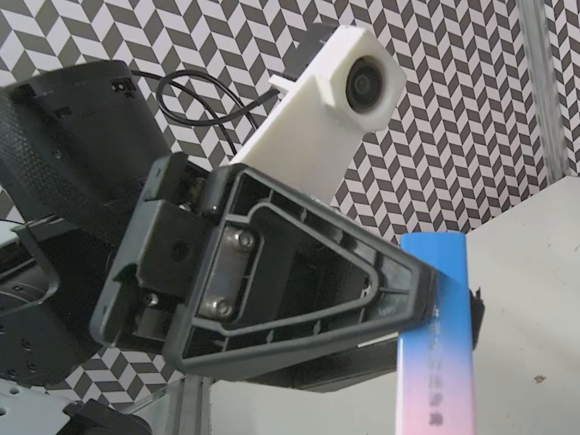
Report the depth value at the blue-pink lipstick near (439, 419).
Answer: Measured from the camera, the blue-pink lipstick near (439, 419) is 8.3 cm away.
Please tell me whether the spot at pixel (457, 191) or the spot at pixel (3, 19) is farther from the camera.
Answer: Of the spot at pixel (457, 191) and the spot at pixel (3, 19), the one with the larger depth is the spot at pixel (457, 191).
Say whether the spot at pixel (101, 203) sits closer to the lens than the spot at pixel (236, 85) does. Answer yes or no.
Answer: Yes
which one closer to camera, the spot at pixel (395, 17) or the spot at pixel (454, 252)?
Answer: Comparing how far the spot at pixel (395, 17) and the spot at pixel (454, 252) are from the camera, the nearer is the spot at pixel (454, 252).
